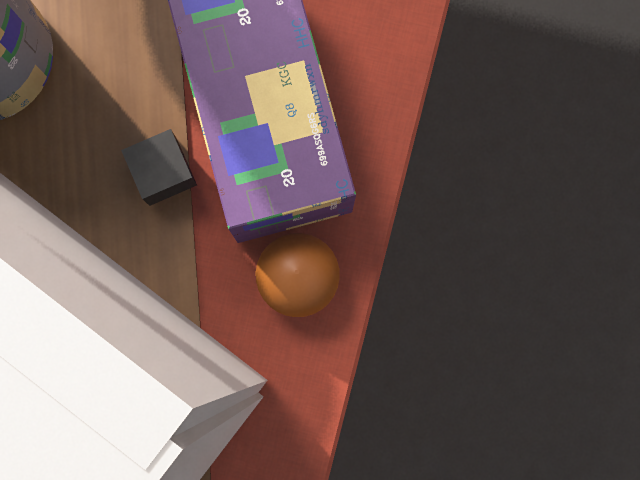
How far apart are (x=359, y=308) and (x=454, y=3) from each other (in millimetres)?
991

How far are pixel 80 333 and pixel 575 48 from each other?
137.3 centimetres

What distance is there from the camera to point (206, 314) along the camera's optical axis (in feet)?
2.070

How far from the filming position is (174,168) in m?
0.608

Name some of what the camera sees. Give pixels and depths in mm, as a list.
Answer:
- cube (159, 167): 608 mm

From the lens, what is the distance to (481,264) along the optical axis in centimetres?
151.6

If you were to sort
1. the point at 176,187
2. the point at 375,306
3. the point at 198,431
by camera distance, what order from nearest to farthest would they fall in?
the point at 198,431 < the point at 176,187 < the point at 375,306

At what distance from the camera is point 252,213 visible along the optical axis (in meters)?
0.567

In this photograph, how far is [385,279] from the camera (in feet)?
4.965

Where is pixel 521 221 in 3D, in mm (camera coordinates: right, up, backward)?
(255, 23, -1521)

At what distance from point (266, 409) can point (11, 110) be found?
0.669ft

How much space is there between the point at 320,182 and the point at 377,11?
0.128m

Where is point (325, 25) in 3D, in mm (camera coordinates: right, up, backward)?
(3, 115, -647)

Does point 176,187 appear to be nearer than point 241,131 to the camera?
No

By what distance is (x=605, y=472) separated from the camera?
4.888ft

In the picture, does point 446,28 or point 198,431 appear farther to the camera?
point 446,28

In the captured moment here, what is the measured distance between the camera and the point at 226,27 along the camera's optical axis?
0.576 m

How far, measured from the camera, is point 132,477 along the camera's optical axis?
0.248 metres
